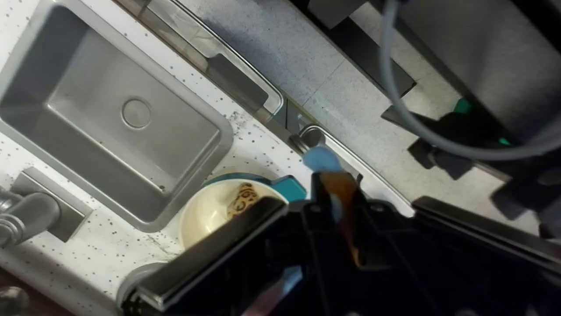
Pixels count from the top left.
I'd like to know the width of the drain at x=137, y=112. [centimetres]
4.1 cm.
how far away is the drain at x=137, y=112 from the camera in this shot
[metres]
0.443 m.
